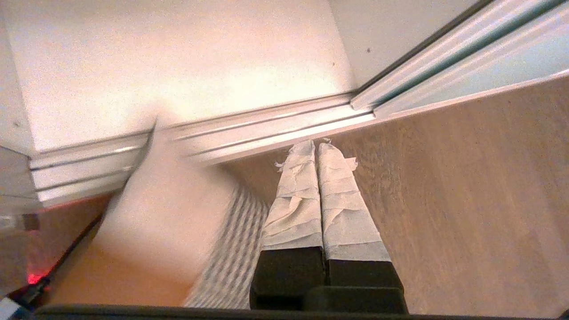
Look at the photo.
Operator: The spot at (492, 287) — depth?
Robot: 1.003 meters.
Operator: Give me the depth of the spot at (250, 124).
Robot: 0.720 meters.
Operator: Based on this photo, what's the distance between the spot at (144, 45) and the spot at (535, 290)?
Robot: 1.502 meters.
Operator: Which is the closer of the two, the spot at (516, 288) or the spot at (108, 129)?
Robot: The spot at (108, 129).
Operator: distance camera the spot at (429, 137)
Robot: 1.052 meters.
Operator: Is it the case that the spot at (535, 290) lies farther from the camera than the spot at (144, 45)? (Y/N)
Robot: Y.
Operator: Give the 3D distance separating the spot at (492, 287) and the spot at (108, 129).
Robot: 1.277 meters.
